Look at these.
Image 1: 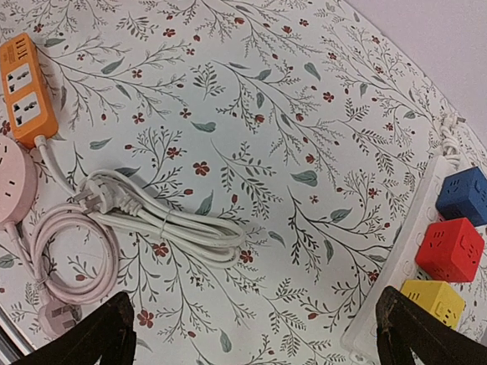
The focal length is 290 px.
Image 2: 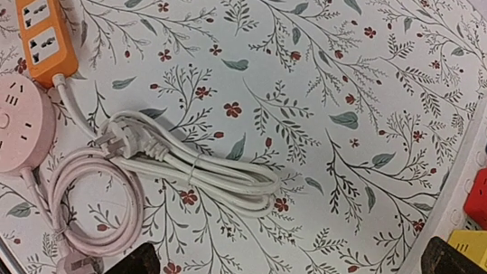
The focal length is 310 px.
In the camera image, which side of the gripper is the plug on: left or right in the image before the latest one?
left

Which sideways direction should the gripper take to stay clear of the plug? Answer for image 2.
right

